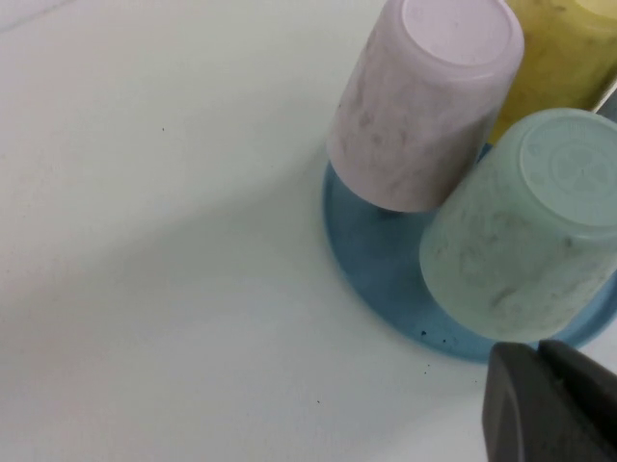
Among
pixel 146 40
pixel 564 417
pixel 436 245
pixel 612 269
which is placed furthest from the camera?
pixel 146 40

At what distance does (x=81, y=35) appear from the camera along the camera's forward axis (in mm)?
435

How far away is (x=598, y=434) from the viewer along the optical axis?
0.257ft

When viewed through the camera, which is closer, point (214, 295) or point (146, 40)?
point (214, 295)

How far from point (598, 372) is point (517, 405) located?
18 mm

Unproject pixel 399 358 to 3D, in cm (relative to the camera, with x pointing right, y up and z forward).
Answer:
(5.4, -6.8, 33.0)

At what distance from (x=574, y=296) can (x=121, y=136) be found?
0.30 metres

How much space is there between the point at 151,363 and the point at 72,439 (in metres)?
0.05

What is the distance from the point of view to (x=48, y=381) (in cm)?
31.7

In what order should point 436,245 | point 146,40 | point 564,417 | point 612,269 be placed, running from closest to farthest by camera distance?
point 564,417, point 612,269, point 436,245, point 146,40

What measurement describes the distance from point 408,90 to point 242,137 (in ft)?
0.60

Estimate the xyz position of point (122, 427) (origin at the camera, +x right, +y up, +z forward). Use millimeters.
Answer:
(-95, -99, 307)

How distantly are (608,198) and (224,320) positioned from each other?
21.1 centimetres

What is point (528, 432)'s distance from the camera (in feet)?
0.26

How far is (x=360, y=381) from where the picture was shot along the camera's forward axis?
323 millimetres

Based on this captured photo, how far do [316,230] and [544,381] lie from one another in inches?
10.91

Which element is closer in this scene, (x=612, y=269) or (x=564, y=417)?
(x=564, y=417)

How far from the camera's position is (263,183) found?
0.38 m

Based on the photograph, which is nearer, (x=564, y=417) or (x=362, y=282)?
(x=564, y=417)

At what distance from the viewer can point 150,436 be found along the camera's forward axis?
0.30 metres

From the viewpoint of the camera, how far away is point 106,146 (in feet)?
1.28

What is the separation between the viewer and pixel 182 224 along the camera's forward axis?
1.196 feet

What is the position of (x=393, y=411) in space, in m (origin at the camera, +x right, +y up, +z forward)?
(0.048, -0.093, 0.316)
